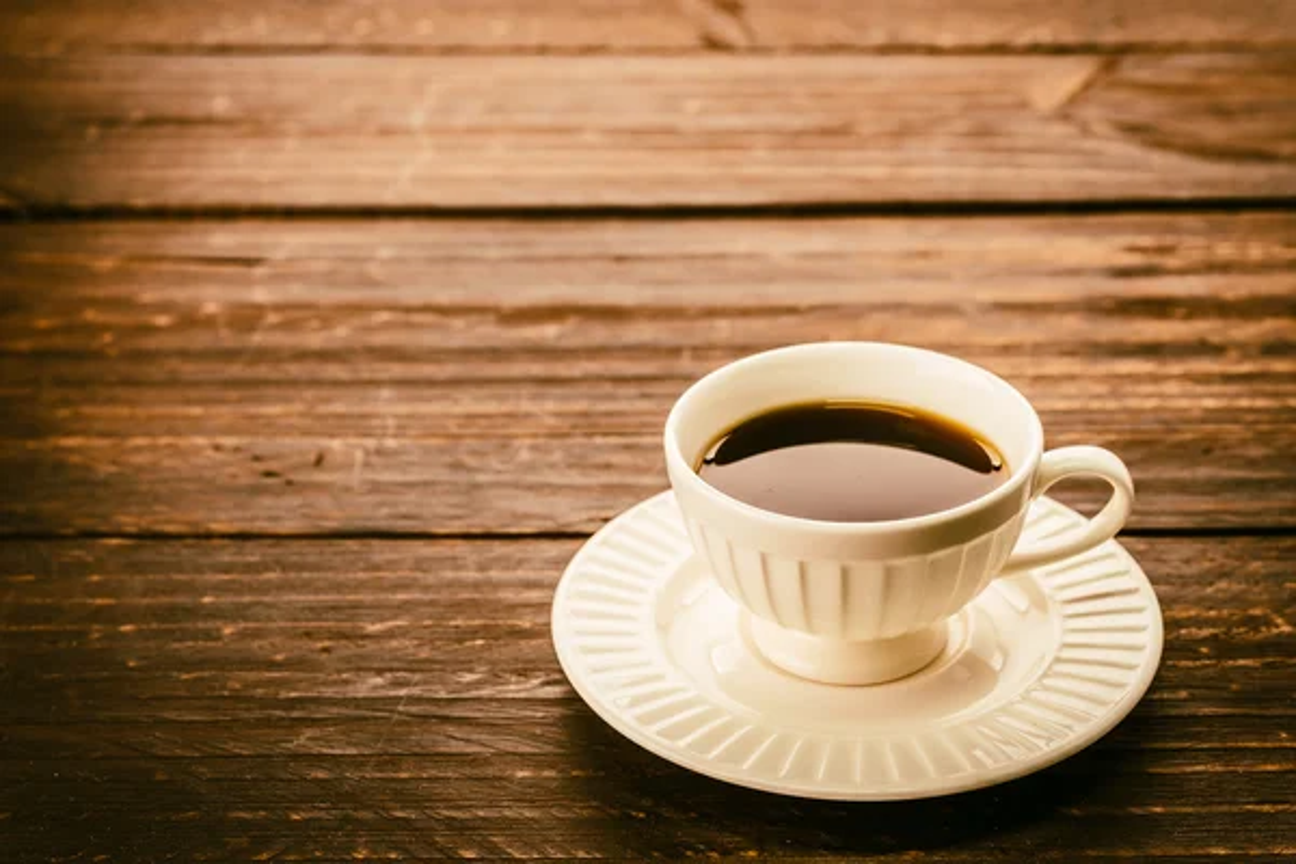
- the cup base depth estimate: 22 inches
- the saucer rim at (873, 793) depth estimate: 21 inches
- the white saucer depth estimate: 22 inches
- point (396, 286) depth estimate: 32 inches
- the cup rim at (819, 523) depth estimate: 21 inches
